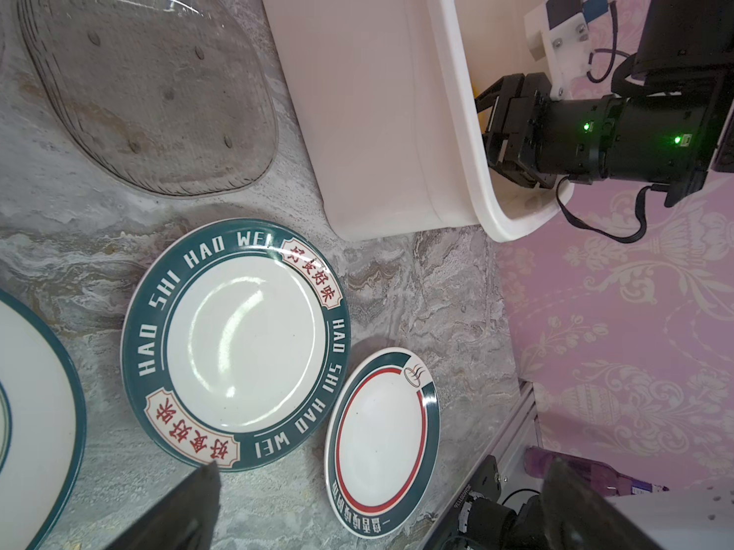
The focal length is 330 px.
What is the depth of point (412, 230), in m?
0.28
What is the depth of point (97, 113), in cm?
21.2
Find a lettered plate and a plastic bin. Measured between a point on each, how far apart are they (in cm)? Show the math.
Lettered plate: pixel (238, 336), depth ≈ 26.4 cm
Plastic bin: pixel (383, 79), depth ≈ 23.2 cm
Offset in the image plane ≈ 20.7 cm
Depth offset = 26.4 - 23.2 = 3.2 cm
Straight-line distance = √(offset in the image plane² + depth offset²) = √(20.7² + 3.2²) = 20.9 cm
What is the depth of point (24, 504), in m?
0.17
